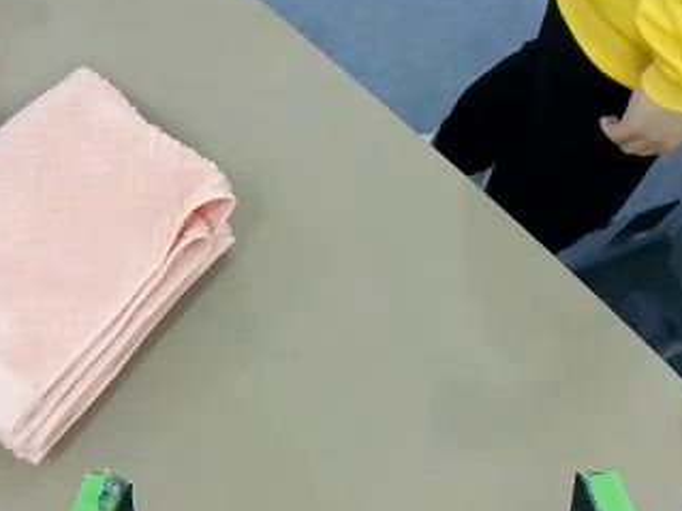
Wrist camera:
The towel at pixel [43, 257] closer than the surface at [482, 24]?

yep

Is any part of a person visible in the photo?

Yes, part of a person is visible near the upper right.

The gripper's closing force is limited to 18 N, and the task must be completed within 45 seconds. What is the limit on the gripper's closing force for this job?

18 N

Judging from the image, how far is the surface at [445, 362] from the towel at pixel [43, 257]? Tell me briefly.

Estimated: 0.342 meters.

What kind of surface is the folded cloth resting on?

A plain greyish-beige tabletop

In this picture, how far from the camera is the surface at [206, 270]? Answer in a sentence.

I'd say 0.634 meters.

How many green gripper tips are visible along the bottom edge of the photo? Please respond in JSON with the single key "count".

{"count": 2}

